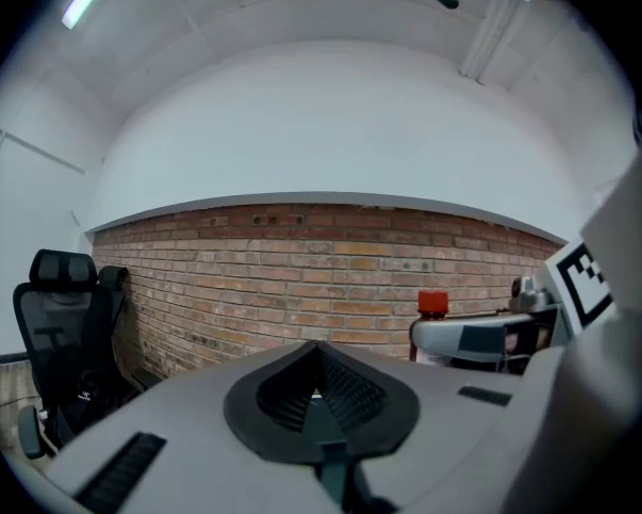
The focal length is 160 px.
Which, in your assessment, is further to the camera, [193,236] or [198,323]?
[193,236]

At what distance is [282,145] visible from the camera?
1.867 feet

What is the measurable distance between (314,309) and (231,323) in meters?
0.392

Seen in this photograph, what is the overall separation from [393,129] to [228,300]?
3.384ft

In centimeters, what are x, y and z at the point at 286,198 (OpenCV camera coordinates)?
(-13.1, -22.6, 59.8)

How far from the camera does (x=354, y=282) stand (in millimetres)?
629

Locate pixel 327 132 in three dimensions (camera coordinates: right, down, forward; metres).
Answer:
(0.029, -0.502, 0.562)

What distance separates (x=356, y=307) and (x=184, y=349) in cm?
93.7

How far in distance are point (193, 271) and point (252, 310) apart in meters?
0.396

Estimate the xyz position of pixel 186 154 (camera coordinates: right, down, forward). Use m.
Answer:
(-0.708, -0.560, 0.621)

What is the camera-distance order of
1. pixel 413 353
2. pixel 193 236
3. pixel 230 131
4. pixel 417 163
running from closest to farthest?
pixel 413 353
pixel 417 163
pixel 230 131
pixel 193 236

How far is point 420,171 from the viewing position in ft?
1.698

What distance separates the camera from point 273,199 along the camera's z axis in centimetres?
60.8

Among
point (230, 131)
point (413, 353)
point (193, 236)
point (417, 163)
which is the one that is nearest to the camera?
point (413, 353)

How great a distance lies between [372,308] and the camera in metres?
0.611

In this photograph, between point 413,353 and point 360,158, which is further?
point 360,158

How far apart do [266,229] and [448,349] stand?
0.702 meters

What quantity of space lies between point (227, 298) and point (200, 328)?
246 millimetres

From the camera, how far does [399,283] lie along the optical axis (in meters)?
0.617

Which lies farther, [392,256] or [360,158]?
[392,256]

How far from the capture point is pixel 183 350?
637mm

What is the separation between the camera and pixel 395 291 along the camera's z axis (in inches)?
24.15

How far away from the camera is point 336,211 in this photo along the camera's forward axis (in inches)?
26.37
